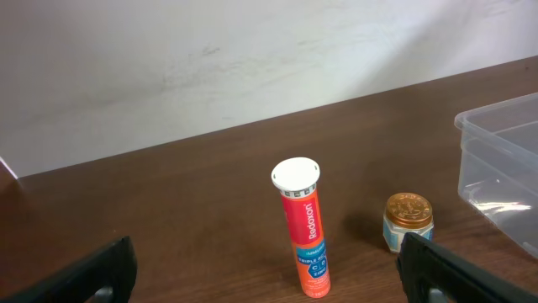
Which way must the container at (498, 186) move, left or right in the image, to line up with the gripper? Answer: left
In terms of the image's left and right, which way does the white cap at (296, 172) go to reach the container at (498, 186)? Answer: right
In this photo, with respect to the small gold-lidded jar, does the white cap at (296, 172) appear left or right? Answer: left
